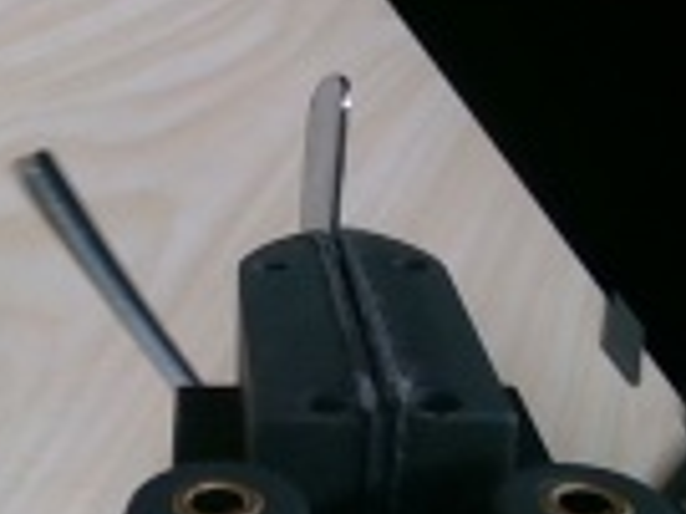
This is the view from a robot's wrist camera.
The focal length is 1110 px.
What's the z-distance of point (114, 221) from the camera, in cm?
23.3 cm
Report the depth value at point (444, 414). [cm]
8.3 cm
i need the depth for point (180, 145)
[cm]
26.9 cm
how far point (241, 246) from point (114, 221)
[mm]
41 mm
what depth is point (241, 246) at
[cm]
26.6 cm
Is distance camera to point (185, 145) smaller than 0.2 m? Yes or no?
no
